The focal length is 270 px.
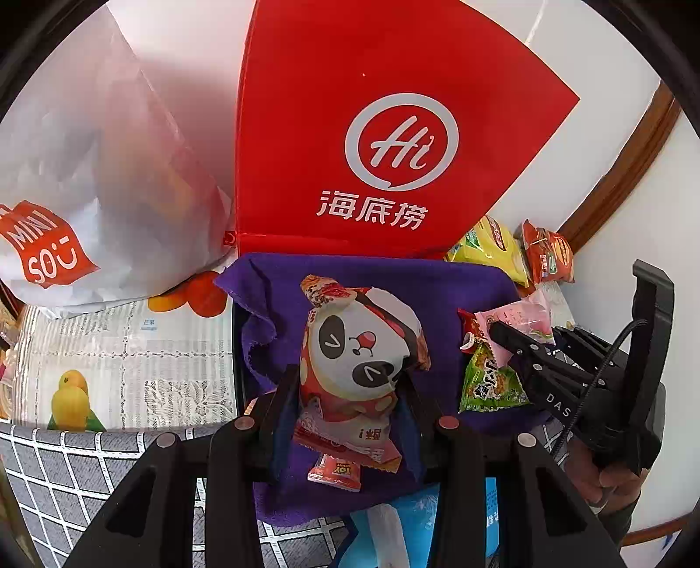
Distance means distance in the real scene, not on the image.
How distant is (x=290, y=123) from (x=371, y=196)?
88 millimetres

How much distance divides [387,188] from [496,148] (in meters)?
0.096

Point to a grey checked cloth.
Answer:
(65,472)

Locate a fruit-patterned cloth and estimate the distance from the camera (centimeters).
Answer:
[131, 363], 17.3 centimeters

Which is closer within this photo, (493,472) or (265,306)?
(493,472)

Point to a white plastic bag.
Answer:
(100, 183)

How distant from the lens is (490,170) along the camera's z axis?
0.590 feet

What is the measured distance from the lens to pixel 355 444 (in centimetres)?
10.0

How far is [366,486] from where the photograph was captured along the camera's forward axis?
0.166 m

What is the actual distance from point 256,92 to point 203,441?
16.8 centimetres

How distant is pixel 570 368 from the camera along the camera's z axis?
13.1cm

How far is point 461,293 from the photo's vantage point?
12.24 inches

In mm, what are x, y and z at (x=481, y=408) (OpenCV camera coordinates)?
(135, 104, 229)

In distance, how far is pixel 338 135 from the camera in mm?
149

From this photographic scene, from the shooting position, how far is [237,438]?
0.067 meters

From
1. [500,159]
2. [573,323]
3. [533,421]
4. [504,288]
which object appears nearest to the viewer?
[500,159]

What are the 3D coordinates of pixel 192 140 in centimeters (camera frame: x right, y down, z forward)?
(-15.9, -17.0, 20.8)

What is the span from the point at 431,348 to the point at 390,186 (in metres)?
0.163

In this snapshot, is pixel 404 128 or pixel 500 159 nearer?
pixel 404 128

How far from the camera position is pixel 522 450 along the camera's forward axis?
2.25 inches
